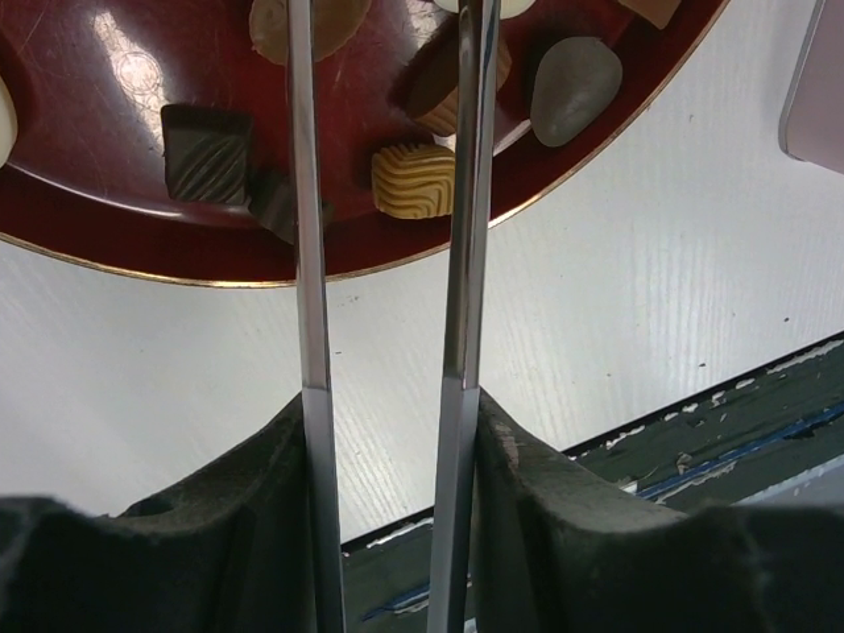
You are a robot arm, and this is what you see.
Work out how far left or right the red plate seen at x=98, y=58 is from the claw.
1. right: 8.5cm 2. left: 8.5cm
2
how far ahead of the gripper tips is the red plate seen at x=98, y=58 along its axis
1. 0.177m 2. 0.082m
2
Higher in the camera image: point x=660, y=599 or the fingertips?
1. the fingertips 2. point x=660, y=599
1
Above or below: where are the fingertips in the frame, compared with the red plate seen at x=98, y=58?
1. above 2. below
2
